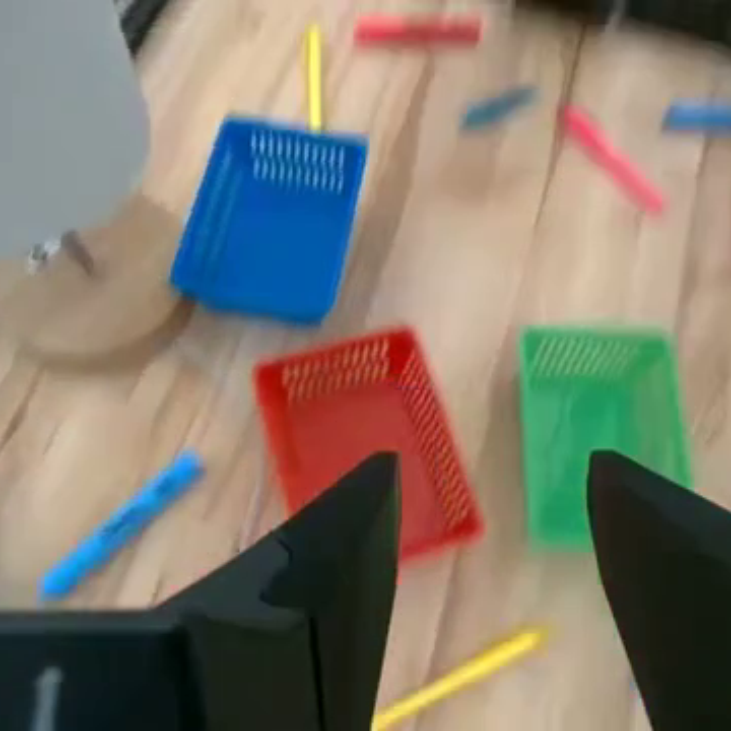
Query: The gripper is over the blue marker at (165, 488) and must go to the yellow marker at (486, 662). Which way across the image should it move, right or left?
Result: right
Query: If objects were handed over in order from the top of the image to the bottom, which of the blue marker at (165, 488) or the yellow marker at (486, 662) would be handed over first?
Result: the blue marker
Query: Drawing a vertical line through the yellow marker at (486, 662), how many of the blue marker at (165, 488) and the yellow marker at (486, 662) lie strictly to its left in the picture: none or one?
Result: one
